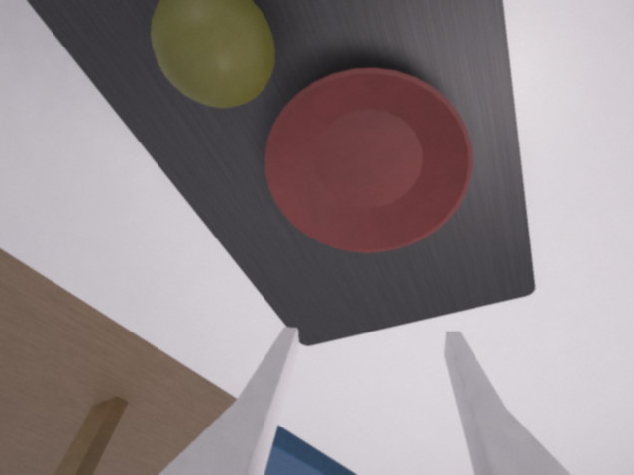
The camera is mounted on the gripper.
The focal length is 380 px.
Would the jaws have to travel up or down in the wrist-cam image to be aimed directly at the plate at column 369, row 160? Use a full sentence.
For the jaws to point directly at the plate, the camera frame direction is up.

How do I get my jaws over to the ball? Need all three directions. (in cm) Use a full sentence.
For the jaws to reach the ball, they need to travel 7.6cm to the left, 11.9cm up and 6.4cm forward.

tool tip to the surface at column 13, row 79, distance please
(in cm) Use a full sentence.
Right now, the surface at column 13, row 79 is 29.1cm from the gripper tips.

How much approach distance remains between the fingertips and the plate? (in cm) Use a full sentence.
The approach-axis offset between the TCP and the plate is 14.8cm.

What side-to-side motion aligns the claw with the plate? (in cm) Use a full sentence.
For the fingers to line up with the plate, the hand should shift 0.4cm to the left.

